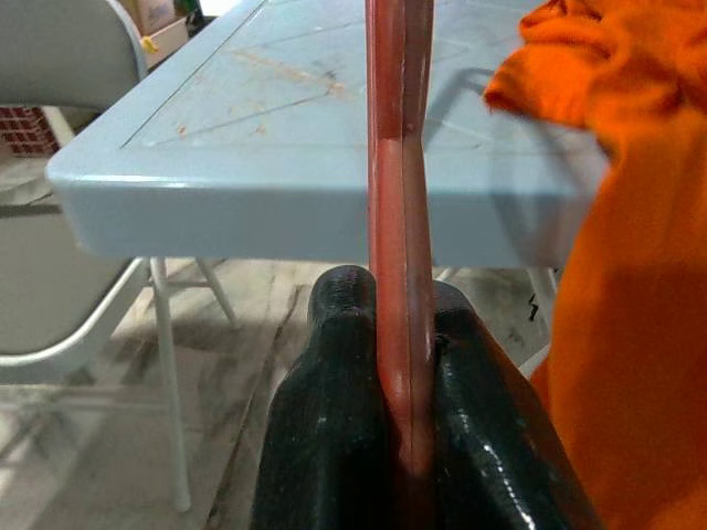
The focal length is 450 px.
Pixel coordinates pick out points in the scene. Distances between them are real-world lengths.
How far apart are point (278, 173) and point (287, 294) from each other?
1.02 metres

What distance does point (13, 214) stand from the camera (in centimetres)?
77.4

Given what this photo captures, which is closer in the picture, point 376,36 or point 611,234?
point 376,36

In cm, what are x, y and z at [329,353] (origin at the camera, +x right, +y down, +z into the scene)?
(-0.4, 1.3, 6.5)

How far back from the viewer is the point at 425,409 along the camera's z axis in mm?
62

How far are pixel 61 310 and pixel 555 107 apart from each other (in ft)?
1.98

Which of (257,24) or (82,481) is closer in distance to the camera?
(257,24)

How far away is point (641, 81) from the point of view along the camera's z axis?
20.6 centimetres

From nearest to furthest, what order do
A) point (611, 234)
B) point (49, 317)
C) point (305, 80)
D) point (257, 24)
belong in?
point (611, 234)
point (305, 80)
point (257, 24)
point (49, 317)

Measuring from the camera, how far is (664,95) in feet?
0.65

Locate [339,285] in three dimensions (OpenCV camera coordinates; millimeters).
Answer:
(-4, 4, 85)

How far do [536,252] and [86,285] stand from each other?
61.1 centimetres

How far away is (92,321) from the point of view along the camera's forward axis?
1.805 feet

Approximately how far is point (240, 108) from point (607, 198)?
0.18 metres

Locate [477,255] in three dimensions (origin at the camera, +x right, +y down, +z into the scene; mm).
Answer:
(52, -4, 195)

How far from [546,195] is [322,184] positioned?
89 mm

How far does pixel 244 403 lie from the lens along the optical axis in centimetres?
93.9

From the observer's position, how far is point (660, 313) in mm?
179

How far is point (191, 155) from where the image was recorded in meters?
0.20

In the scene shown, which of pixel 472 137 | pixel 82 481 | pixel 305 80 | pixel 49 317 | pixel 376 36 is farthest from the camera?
pixel 82 481

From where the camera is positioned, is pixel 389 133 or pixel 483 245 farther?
pixel 483 245

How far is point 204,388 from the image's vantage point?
967mm

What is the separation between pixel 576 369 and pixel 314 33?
30.8 centimetres
